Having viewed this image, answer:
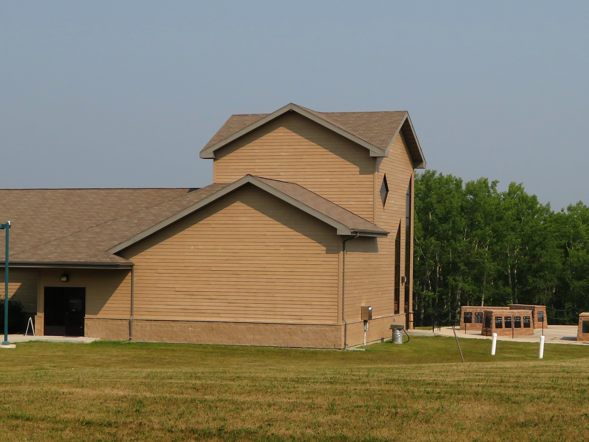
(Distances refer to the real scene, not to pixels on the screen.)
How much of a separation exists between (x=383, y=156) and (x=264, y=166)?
5.19 meters

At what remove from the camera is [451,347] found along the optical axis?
33.9 meters

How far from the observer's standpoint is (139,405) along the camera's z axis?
52.9ft

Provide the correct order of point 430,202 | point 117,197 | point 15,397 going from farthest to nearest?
point 430,202, point 117,197, point 15,397

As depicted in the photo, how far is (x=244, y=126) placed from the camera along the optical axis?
39319 millimetres

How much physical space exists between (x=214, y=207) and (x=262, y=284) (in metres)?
3.31

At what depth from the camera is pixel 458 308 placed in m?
71.7

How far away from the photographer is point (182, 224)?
107 ft

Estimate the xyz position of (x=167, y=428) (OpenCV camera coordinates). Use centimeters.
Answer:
(-204, 332, 1448)

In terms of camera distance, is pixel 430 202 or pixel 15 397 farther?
pixel 430 202

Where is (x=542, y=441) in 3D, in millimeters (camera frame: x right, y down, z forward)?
(3687, 3276, 13395)

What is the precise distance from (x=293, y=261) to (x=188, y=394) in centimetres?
1418

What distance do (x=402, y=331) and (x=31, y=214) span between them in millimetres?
18322

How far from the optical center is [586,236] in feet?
250

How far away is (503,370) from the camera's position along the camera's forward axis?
70.9 feet

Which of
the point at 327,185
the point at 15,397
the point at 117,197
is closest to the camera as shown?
the point at 15,397

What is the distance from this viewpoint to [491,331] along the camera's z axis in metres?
39.1

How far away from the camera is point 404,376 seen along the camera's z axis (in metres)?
20.4

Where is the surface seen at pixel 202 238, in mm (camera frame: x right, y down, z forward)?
(-3284, 618, 32198)

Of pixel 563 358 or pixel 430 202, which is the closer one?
pixel 563 358

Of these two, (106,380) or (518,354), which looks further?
(518,354)

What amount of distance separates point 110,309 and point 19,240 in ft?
25.8

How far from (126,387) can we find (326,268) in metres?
13.5
